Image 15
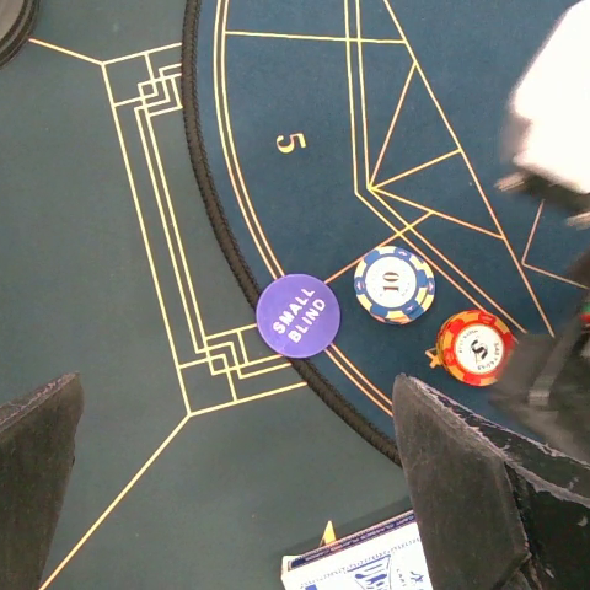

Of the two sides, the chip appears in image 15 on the right.
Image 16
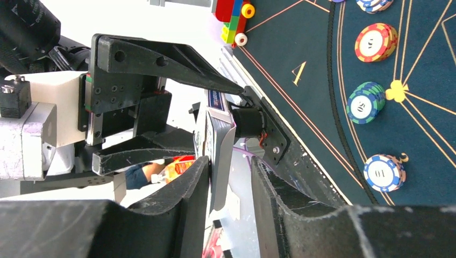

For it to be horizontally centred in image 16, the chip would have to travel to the left.
